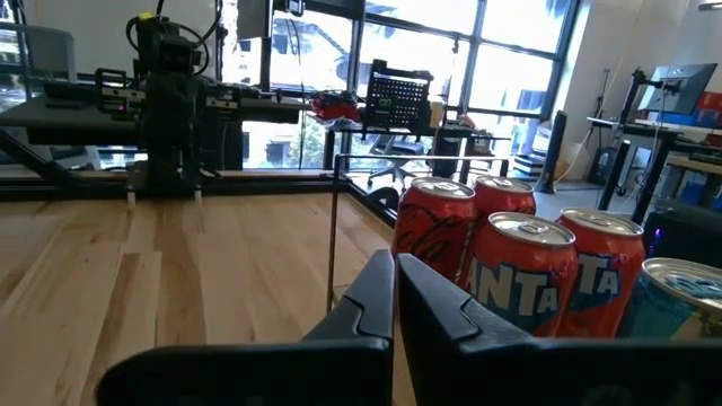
What's the depth of the spot at column 608, row 43 in this frame? approximately 461.6 cm
Which one is more distant from the lens: the spot at column 662, row 106 or the spot at column 273, row 116? the spot at column 662, row 106
What's farther from the viewpoint: the spot at column 96, row 344 or the spot at column 518, row 284? the spot at column 96, row 344
